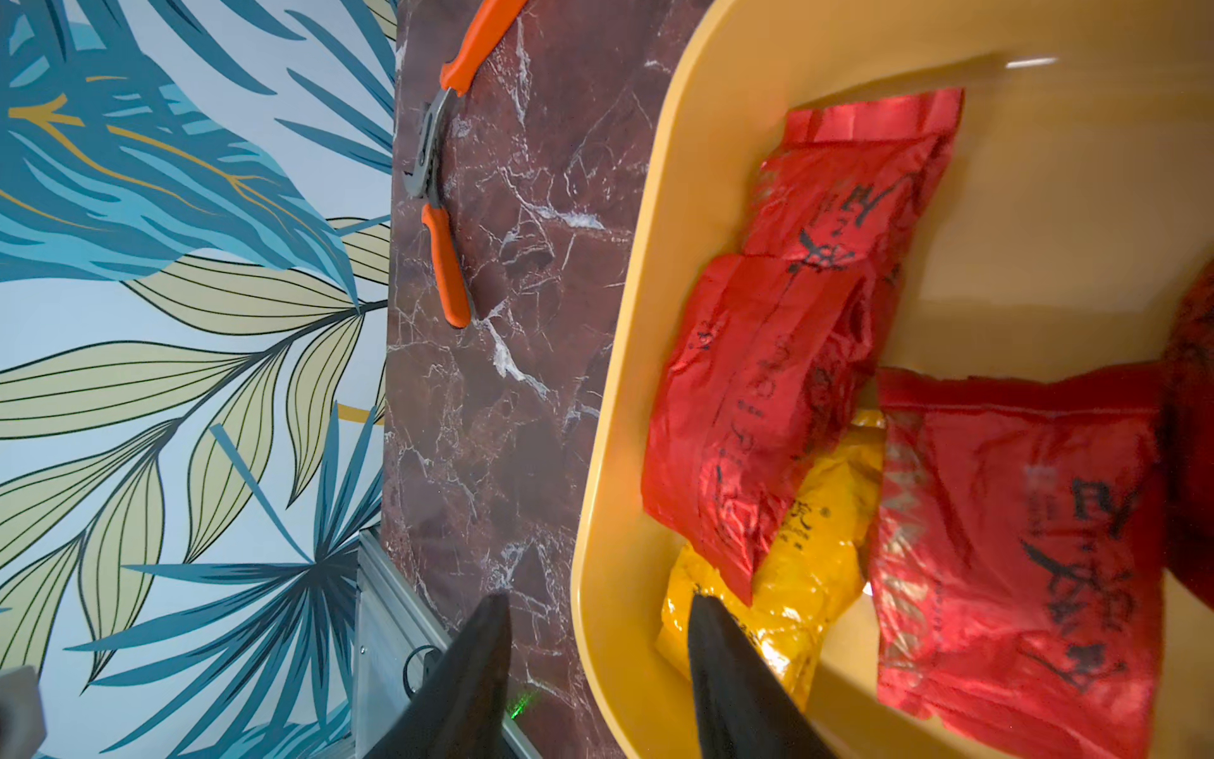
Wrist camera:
From this view, does the red sachet at (754, 395) appear narrower than 3.1 cm?

No.

If the red sachet at (754, 395) were slid to the yellow sachet at (809, 566), which way would it move in the image, down or up?

down

To be horizontally centred in the wrist-camera photo, does the yellow sachet at (809, 566) need to move right or left?

left

